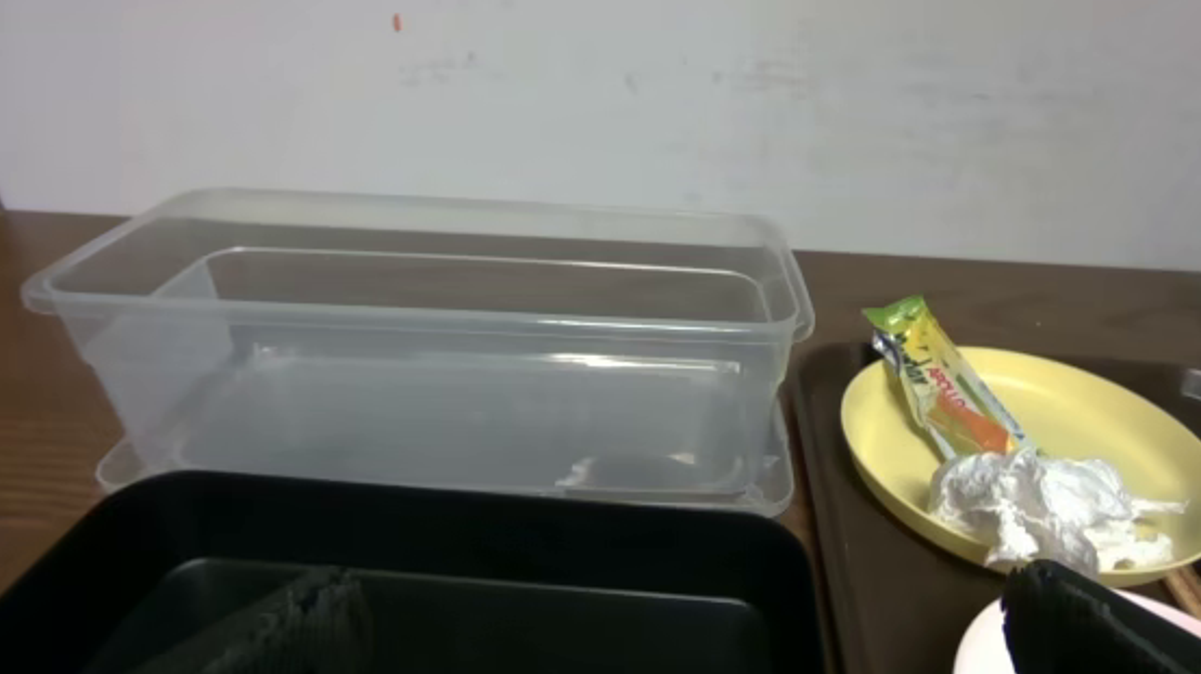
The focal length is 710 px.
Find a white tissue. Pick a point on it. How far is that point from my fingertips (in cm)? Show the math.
Where the fingertips would meet: at (675, 602), depth: about 9.5 cm
White tissue: at (1050, 506), depth: about 28.1 cm
Ahead = object depth - fingertip depth = 28.1 - 9.5 = 18.6 cm
Right of the fingertips: about 14.8 cm
Down from the fingertips: about 2.8 cm
Straight-line distance = sqrt(ahead^2 + right^2 + down^2) = sqrt(18.6^2 + 14.8^2 + 2.8^2) = 23.9 cm
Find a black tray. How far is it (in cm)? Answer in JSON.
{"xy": [586, 620], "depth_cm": 28.0}
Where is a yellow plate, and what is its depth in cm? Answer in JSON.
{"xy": [1082, 417], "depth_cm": 40.1}
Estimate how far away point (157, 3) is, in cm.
50.8
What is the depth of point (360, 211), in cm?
39.5
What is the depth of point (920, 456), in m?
0.372
